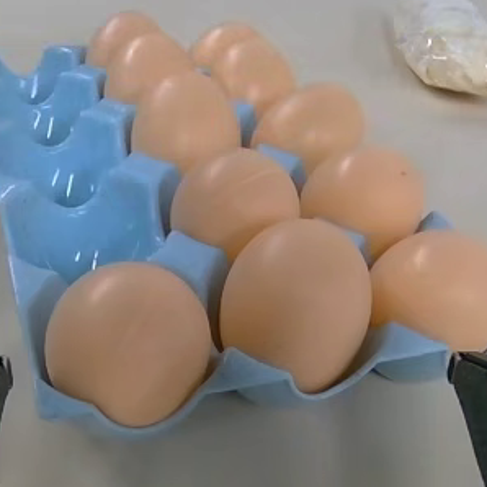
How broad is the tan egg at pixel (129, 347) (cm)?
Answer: Somewhere near 3.9 centimeters.
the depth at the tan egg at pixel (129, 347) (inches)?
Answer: 5.9 inches from the camera.
